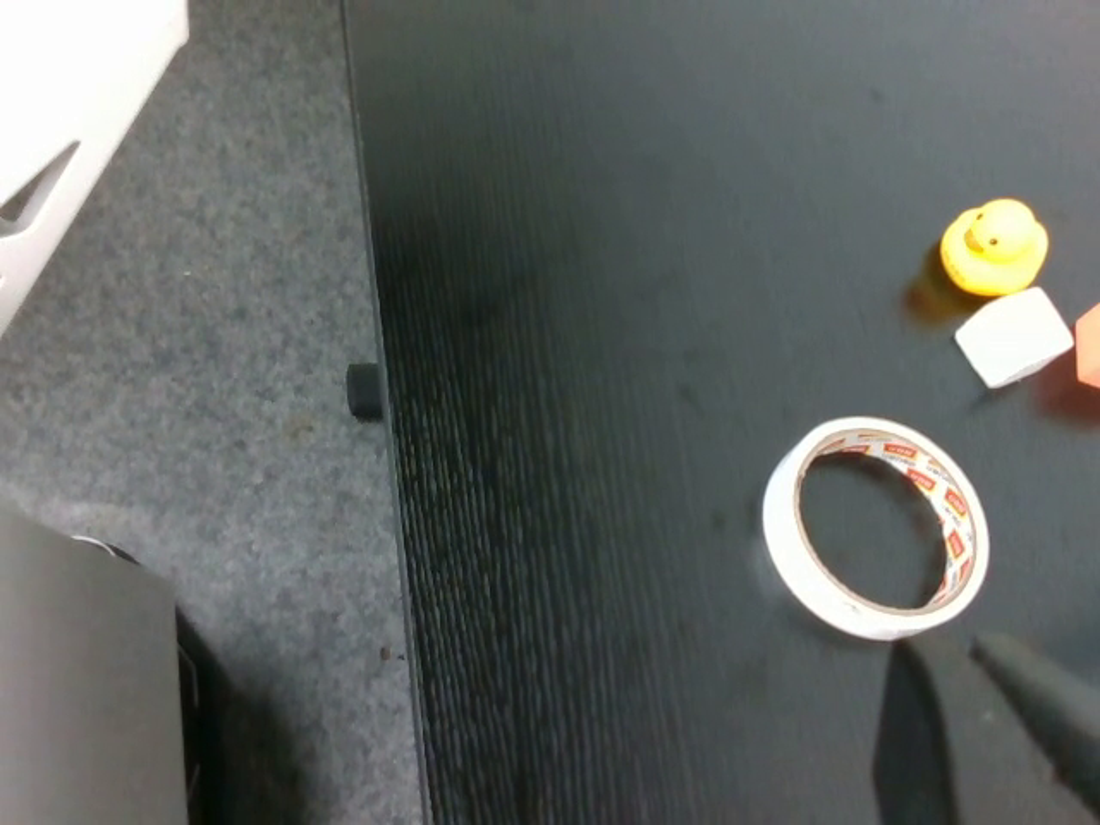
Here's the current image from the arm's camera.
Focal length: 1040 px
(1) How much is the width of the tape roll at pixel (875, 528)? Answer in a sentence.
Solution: A gripper closing on the tape roll at pixel (875, 528) needs an opening of about 9.1 cm.
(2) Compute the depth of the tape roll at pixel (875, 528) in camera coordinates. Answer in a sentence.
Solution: The camera is separated from the tape roll at pixel (875, 528) by 44.9 cm.
